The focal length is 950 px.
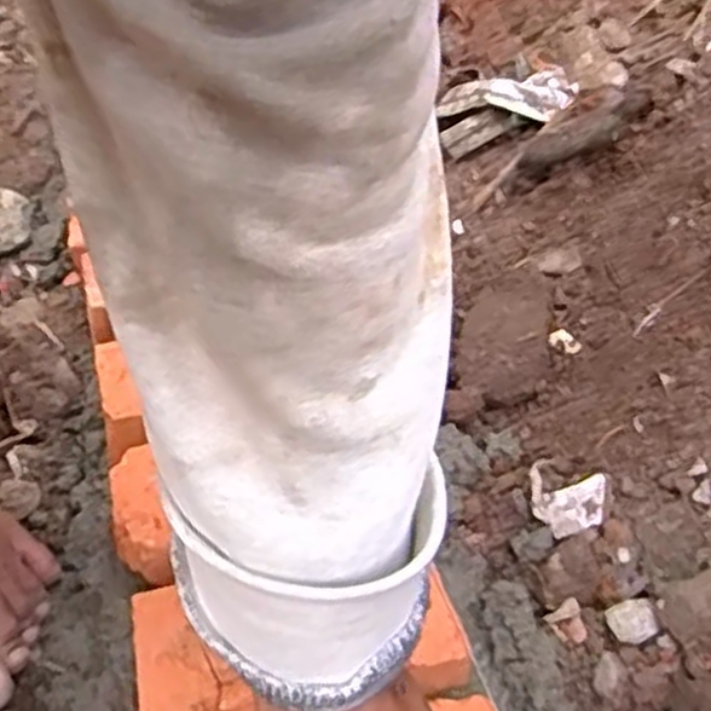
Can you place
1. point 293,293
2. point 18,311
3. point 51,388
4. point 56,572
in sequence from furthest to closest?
point 18,311 > point 51,388 > point 56,572 > point 293,293

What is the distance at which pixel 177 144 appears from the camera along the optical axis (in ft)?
0.719

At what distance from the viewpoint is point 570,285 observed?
0.661 meters

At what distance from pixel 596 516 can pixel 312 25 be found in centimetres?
37.9

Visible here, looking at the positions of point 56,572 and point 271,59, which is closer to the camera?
point 271,59

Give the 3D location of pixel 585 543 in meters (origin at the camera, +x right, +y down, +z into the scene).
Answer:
(0.126, 0.102, 0.514)

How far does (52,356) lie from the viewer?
2.455ft

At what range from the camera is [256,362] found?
9.69 inches

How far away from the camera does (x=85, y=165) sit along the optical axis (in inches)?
9.92

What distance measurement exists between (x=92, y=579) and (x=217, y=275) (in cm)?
35.5

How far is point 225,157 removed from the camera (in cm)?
22.1

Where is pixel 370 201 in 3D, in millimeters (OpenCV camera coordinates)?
(4, -38, 230)

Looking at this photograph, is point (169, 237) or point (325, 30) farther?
point (169, 237)

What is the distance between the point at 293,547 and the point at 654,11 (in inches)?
27.08

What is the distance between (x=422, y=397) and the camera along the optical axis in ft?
0.891

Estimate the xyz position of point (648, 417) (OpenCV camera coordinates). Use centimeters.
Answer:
(16.9, 3.5, 53.6)

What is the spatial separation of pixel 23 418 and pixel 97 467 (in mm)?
97

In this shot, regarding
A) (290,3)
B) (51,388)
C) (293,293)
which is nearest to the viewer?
(290,3)

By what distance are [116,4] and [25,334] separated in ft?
2.023

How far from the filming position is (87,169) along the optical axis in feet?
0.827

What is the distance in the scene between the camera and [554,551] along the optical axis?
1.699ft

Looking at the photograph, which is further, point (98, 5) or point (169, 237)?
point (169, 237)

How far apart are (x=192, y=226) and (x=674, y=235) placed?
1.507ft
